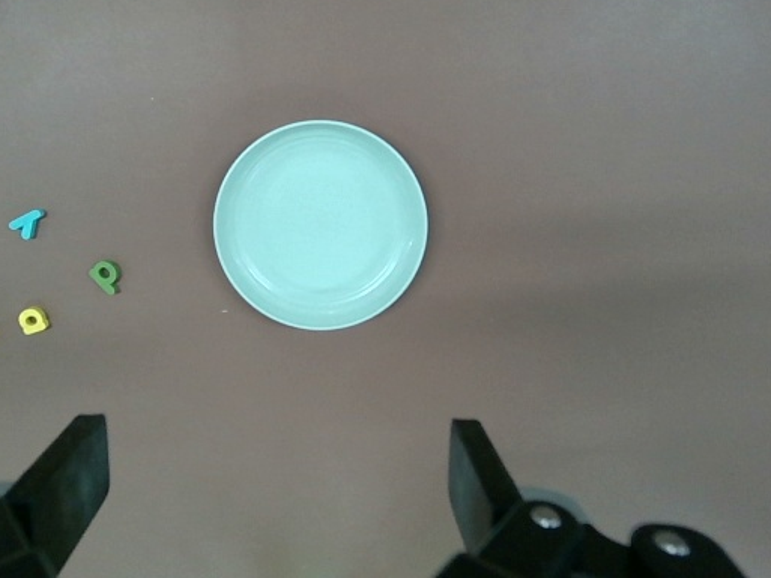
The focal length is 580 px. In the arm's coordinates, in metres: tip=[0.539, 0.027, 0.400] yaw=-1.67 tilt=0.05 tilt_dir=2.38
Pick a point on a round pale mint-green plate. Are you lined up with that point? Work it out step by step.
Round pale mint-green plate: at (320, 221)
Where the gripper would land: (320, 216)
Gap right in the picture ≈ 0.000 m
Gap up in the picture ≈ -0.005 m
Picture right, in the arm's axes = (cos(yaw), sin(yaw)) = (cos(-1.67), sin(-1.67)) = (-0.099, -0.995)
Picture up, in the arm's axes = (-sin(yaw), cos(yaw)) = (0.995, -0.099)
Move = gap right × picture right + gap up × picture up = 0.000 × (-0.099, -0.995) + (-0.005) × (0.995, -0.099) = (-0.005, 0.000) m
Target = tip + move = (0.539, 0.027) + (-0.005, 0.000) = (0.534, 0.027) m
Length of the move = √((-0.005)² + 0.000²) = 0.005 m
Lined up (within 0.02 m)? 0.005 < 0.02, so yes
